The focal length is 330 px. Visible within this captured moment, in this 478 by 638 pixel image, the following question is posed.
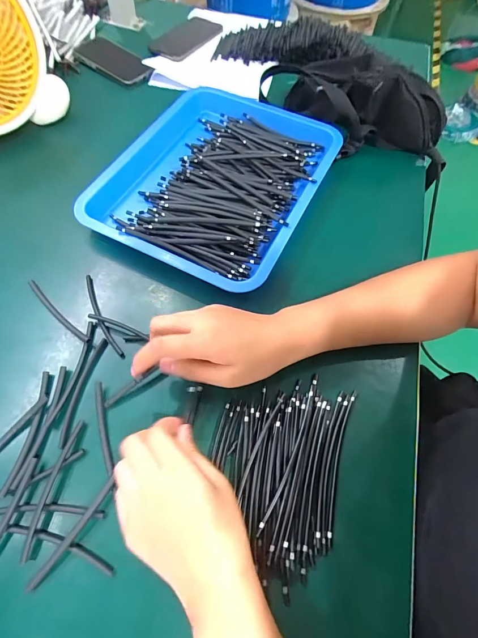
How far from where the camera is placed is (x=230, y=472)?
1.000 feet

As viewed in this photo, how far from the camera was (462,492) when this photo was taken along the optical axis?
24.2 cm

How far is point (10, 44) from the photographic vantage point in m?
0.44

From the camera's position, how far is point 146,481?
0.25 m

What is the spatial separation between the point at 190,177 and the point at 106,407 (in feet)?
1.00

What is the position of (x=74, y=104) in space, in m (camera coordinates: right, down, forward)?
(-0.281, -0.366, 0.565)

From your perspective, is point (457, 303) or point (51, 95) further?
point (51, 95)

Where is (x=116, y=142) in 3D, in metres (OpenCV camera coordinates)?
(-0.228, -0.327, 0.614)

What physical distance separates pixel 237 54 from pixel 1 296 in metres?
0.58

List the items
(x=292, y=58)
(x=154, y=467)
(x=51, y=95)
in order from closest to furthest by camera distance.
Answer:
(x=154, y=467) < (x=51, y=95) < (x=292, y=58)

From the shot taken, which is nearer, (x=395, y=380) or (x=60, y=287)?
(x=395, y=380)

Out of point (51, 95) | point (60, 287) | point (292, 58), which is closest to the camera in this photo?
point (60, 287)

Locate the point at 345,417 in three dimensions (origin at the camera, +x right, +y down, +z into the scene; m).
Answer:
(0.107, 0.100, 0.334)

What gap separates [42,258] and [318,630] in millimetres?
486

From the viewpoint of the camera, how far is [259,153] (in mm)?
475

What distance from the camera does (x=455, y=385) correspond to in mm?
444

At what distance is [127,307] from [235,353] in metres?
0.17

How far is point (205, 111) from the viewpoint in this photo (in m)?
0.54

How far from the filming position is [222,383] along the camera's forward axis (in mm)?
300

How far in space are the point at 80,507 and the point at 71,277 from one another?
0.26 metres

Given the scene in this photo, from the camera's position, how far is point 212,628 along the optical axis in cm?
21.6

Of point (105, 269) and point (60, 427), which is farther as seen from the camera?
point (105, 269)

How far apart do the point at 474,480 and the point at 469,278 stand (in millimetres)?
188
